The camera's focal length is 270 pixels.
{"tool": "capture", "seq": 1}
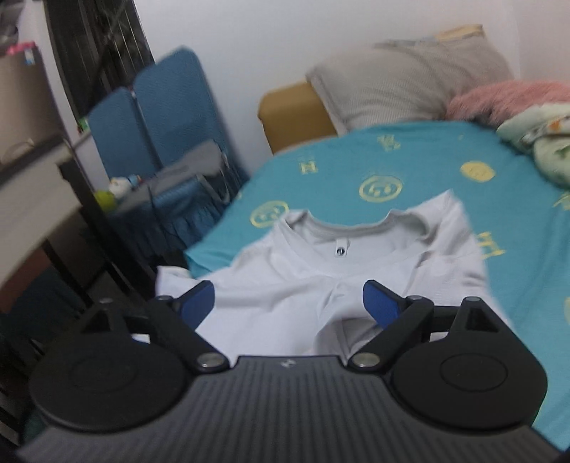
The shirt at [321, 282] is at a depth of 0.289 metres.
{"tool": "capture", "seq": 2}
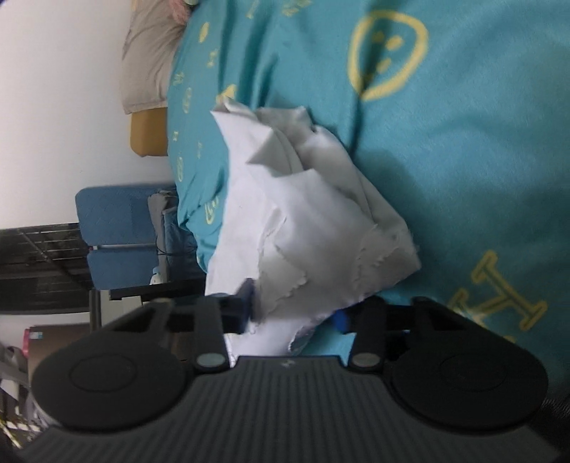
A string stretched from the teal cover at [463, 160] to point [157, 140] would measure 1.211 metres.
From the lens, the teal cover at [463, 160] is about 0.105 metres away.
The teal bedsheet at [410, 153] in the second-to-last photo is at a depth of 0.511 metres.
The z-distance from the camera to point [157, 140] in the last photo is 1.053 metres.
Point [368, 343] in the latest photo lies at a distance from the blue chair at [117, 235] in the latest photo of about 1.605 metres.
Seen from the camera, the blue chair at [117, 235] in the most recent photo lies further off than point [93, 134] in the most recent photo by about 0.308 metres.
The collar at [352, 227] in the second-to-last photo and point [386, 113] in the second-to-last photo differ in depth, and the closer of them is the collar at [352, 227] in the second-to-last photo.
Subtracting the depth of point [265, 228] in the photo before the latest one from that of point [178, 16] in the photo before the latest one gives 0.369 metres.
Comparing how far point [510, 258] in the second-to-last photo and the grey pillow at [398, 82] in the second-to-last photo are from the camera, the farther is the grey pillow at [398, 82] in the second-to-last photo.
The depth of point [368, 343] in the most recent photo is 0.064 metres.
